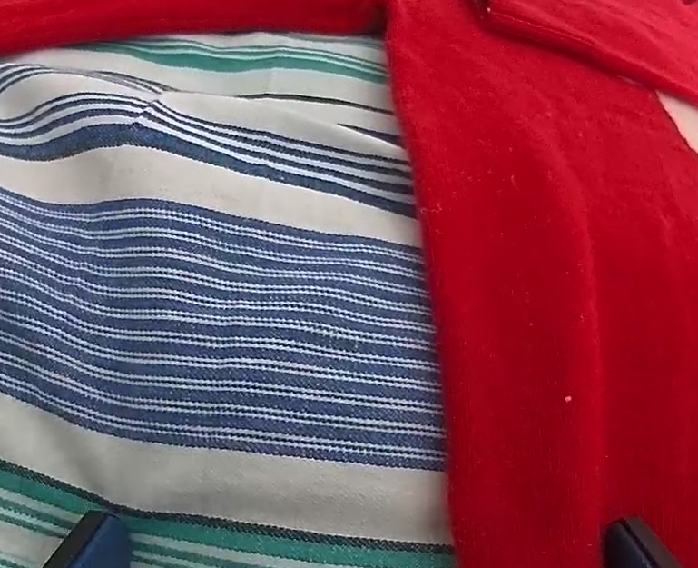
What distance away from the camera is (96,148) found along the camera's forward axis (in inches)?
5.19

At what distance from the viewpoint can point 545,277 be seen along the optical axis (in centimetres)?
12.2

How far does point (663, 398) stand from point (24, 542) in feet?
0.436

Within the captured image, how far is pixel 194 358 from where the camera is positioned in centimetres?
10.4

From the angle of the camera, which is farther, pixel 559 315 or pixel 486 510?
pixel 559 315

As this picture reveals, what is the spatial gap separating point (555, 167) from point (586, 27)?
124 millimetres

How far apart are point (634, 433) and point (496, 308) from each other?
40mm

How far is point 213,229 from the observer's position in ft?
0.399

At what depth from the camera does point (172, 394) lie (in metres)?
0.099

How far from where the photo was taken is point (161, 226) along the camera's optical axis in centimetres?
12.0

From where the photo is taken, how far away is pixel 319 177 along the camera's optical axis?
137 mm

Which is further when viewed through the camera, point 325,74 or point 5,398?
point 325,74

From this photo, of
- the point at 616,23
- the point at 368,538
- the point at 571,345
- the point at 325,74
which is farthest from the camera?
the point at 616,23

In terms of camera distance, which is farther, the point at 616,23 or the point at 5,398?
the point at 616,23

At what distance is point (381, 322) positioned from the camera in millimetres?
114

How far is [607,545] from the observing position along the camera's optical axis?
9.0cm

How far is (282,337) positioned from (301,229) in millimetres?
28

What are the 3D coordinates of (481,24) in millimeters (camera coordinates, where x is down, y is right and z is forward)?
(-105, 51, 203)

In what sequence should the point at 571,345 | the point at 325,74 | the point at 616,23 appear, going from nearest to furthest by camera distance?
1. the point at 571,345
2. the point at 325,74
3. the point at 616,23

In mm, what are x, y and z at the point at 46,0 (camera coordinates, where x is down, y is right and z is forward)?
(-114, -116, 175)

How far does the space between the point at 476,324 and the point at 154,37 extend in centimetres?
15.1

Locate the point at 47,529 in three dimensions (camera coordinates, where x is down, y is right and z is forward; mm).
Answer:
(42, -55, 83)

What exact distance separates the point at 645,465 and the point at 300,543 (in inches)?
2.77
